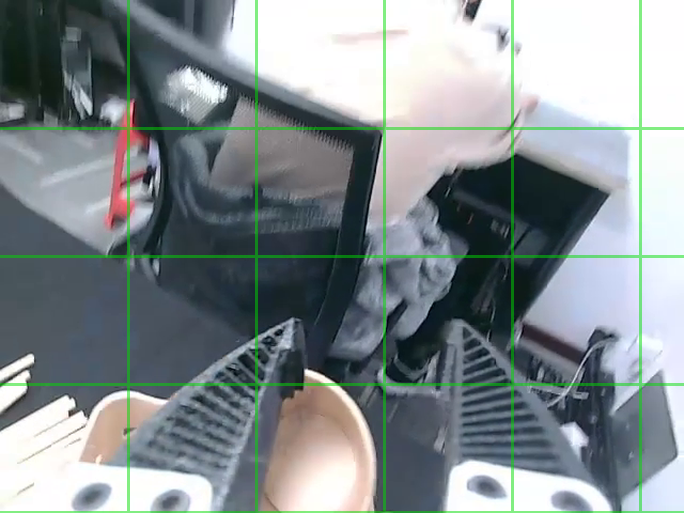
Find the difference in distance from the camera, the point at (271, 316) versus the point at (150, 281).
Around 288 mm.
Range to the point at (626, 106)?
Around 1347 mm.
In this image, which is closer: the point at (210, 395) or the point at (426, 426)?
The point at (210, 395).
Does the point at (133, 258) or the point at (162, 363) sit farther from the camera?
The point at (133, 258).
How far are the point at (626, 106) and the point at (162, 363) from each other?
Around 1401 mm.
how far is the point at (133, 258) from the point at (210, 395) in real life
Around 985 mm.
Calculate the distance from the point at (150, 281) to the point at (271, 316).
Around 315 mm.
